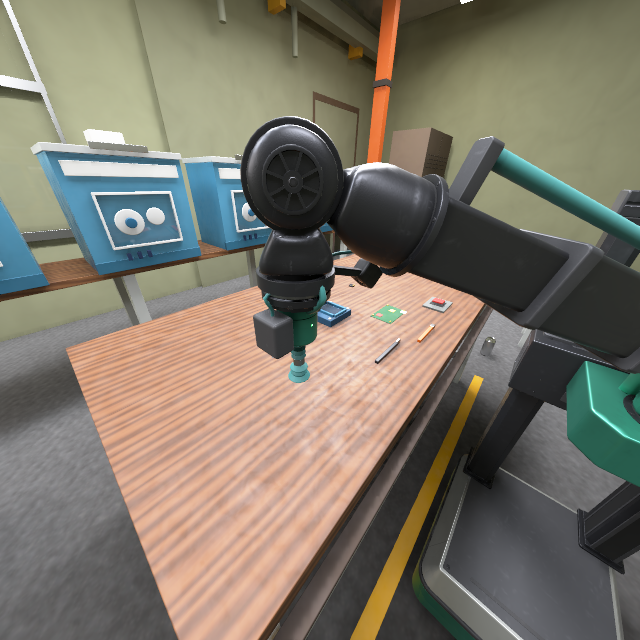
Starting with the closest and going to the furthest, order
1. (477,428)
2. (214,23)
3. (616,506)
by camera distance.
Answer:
(616,506) → (477,428) → (214,23)

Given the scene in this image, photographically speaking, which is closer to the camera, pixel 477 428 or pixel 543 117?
pixel 477 428

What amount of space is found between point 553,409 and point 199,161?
111.56 inches

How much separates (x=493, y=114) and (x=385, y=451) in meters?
5.13

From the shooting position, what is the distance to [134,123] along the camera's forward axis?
2250mm

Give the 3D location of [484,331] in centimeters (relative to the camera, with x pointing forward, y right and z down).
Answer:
(240.2, 162.8, 11.4)

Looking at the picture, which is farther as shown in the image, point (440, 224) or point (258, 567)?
point (258, 567)

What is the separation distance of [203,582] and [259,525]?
0.285 feet

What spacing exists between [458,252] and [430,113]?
543.3 centimetres

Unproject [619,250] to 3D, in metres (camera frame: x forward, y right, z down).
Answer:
(0.521, 0.643, -0.149)

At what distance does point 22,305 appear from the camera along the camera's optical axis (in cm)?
211.7

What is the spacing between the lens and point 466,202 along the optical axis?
191 millimetres

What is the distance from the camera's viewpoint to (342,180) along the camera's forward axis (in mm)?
161

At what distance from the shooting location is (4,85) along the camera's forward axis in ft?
5.47

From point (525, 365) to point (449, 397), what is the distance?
43.34 inches

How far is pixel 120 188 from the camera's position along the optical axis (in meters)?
1.25

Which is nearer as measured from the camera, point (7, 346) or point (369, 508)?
point (369, 508)

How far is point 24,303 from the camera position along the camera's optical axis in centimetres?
212.1

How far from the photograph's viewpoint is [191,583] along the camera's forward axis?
0.32 m

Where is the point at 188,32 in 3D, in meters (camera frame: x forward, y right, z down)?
(2.266, -1.228, -2.684)

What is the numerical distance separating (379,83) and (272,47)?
4.383 feet

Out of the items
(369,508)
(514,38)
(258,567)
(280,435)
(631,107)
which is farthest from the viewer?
(514,38)

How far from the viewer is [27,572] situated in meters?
0.89
